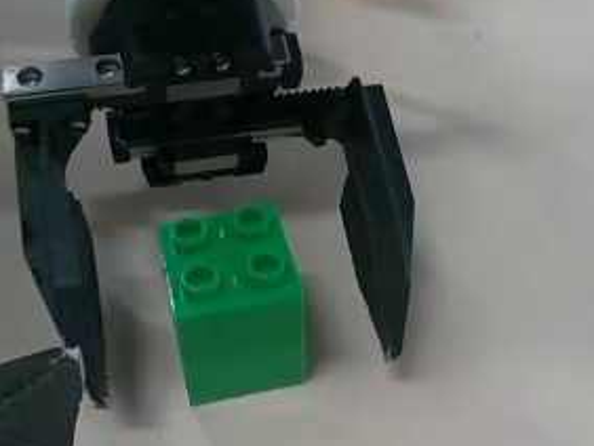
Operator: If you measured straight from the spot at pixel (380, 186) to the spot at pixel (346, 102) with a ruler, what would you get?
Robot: 2.9 centimeters
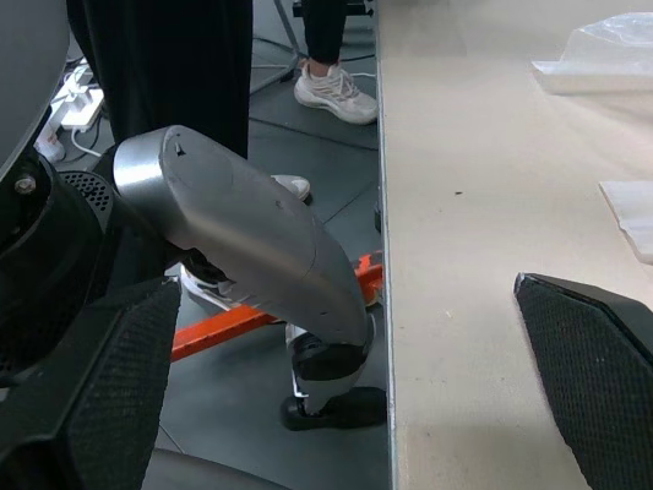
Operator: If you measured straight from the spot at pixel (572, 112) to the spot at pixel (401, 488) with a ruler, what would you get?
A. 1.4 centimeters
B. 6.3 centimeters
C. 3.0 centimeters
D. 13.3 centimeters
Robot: D. 13.3 centimeters
